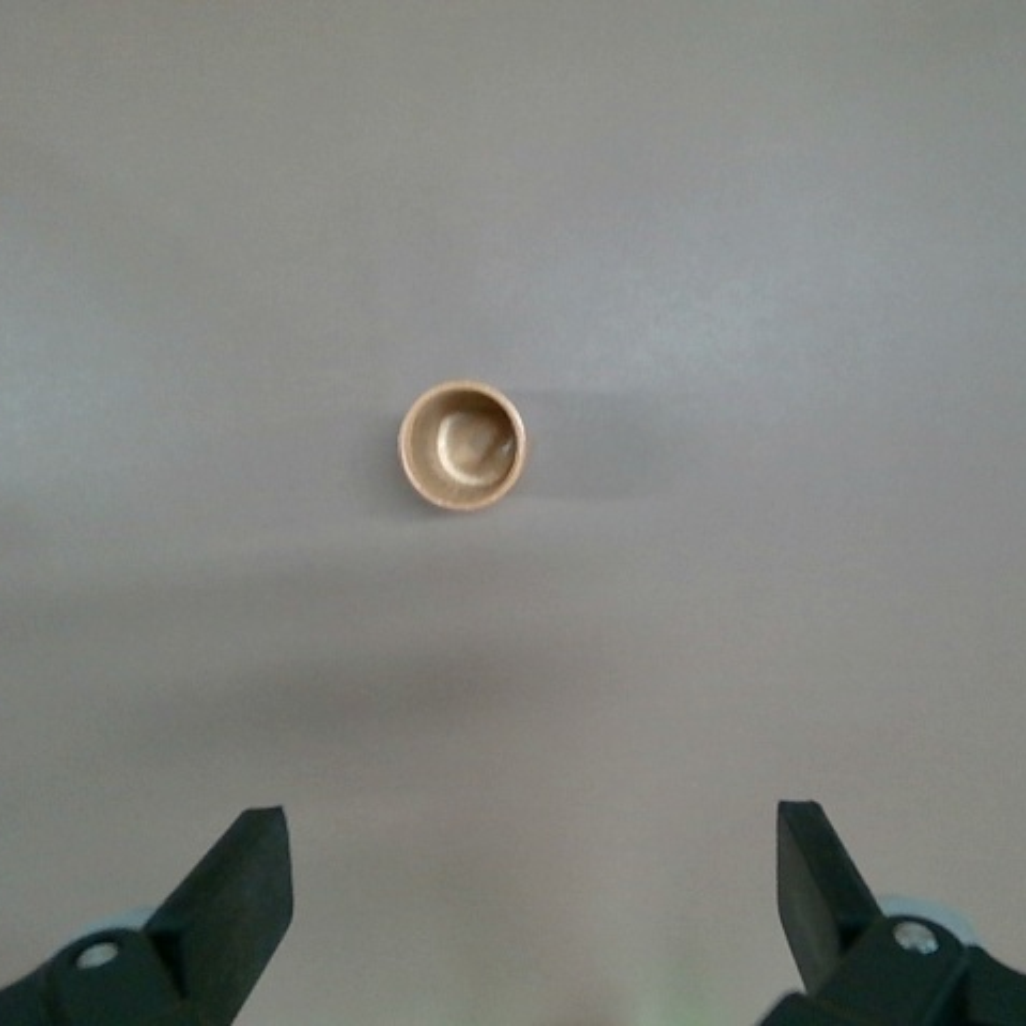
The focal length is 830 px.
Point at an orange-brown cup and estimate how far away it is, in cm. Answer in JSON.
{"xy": [462, 437], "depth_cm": 63.4}
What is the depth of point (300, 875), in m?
0.685
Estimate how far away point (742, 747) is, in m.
0.685
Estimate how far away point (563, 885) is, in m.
0.694
